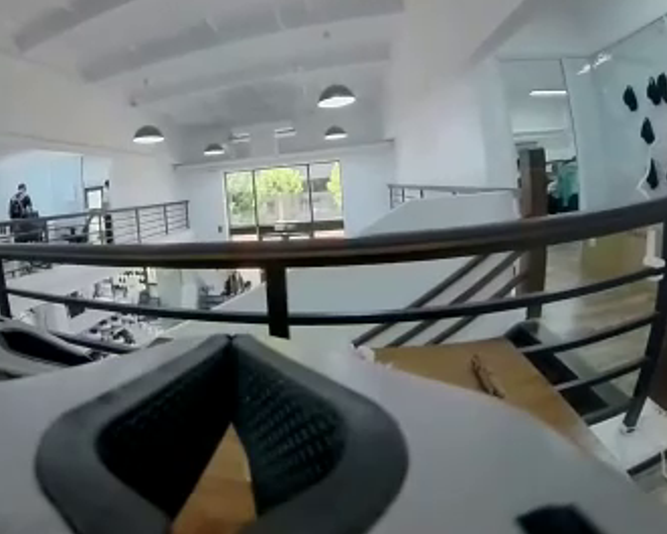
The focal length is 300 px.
- Which is farther away in this picture, the surface at (403,207) or the surface at (245,45)?
= surface at (245,45)
- Tell which is farther away: the surface at (504,201) or the surface at (417,55).
= surface at (417,55)
- what is the distance from camera to the surface at (193,59) minus the distance to the surface at (486,324)
Use centimetres.
= 138
- Tell me how far it is between the surface at (504,201) and the surface at (403,207). Use centimetres.
= 82
- How far apart, point to point, are the surface at (486,324) and the surface at (245,45) in centimetres?
= 478
- Give the depth of the surface at (407,302) relative to the camera. Use centimetres.
= 247
- What is the true 3D distance from the surface at (417,55) to the surface at (407,302) in centimetres?
= 338
